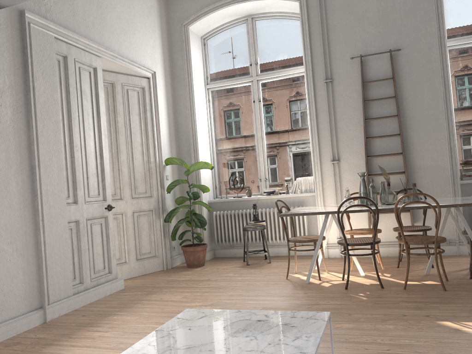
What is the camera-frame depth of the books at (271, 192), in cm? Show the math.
Opposite edges: (263, 192), (280, 191)
Actual span parallel to the image plane ≈ 26.1 cm
Apparent span = √((280 − 263)² + (192 − 191)²) = 17 px
Focal length ≈ 410 px
Distance from the camera = focal length × actual span / apparent span = 410 × 26.1 / 17 = 629.5 cm
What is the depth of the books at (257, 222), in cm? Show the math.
Opposite edges: (247, 223), (265, 221)
Actual span parallel to the image plane ≈ 26.1 cm
Apparent span = √((265 − 247)² + (223 − 221)²) = 18 px
Distance from the camera = focal length × actual span / apparent span = 410 × 26.1 / 18 = 594.5 cm
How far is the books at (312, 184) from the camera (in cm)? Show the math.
Opposite edges: (312, 176), (312, 192)
Actual span parallel to the image plane ≈ 25.5 cm
Apparent span = 192 − 176 = 16 px
Distance from the camera = focal length × actual span / apparent span = 410 × 25.5 / 16 = 653.4 cm
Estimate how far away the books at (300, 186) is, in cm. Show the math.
Opposite edges: (300, 177), (299, 193)
Actual span parallel to the image plane ≈ 25.0 cm
Apparent span = √((300 − 299)² + (193 − 177)²) = 16 px
Distance from the camera = focal length × actual span / apparent span = 410 × 25.0 / 16 = 640.6 cm
